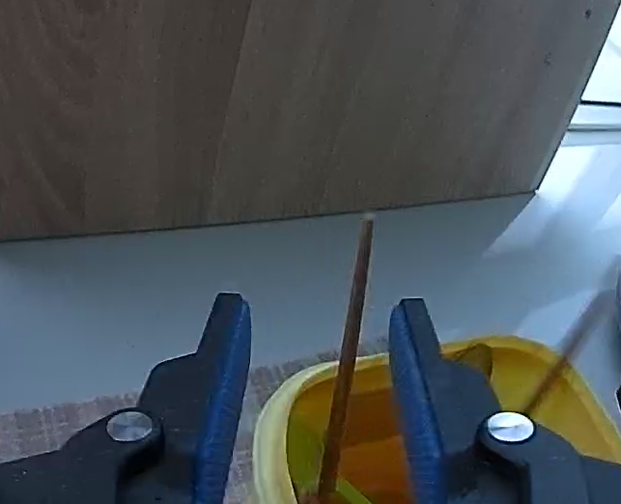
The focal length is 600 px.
Of the spot at pixel [159, 14] and the spot at pixel [472, 450], nearest the camera position is the spot at pixel [472, 450].
The distance from the camera to the spot at pixel [416, 118] is 46.0 centimeters.
The camera's distance to the spot at pixel [456, 158] comes out to 51.6 centimeters.
From where the picture was taken, the spot at pixel [202, 479] is about 7.7 centimeters away.
The distance from the spot at pixel [159, 14] to the spot at pixel [472, 450] is 30.3 centimeters.
The spot at pixel [28, 206] appears at a camera distance of 35.4 centimeters.
The image puts the spot at pixel [165, 285] at a depth of 38.7 centimeters.
